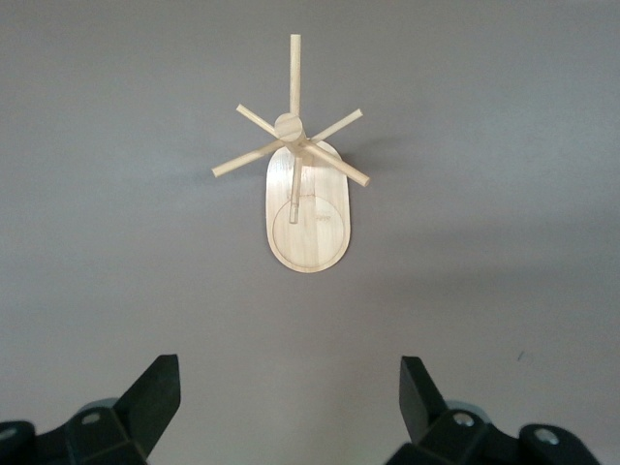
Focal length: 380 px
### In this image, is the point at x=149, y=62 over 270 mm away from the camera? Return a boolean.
True

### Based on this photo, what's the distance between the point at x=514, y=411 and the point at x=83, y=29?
969 mm

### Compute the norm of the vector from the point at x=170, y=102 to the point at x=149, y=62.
70 mm

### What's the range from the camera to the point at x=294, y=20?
591 mm

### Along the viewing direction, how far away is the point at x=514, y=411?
654 mm

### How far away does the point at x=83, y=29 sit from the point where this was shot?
600 mm

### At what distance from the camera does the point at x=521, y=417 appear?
655 mm

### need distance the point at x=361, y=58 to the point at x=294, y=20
123 mm

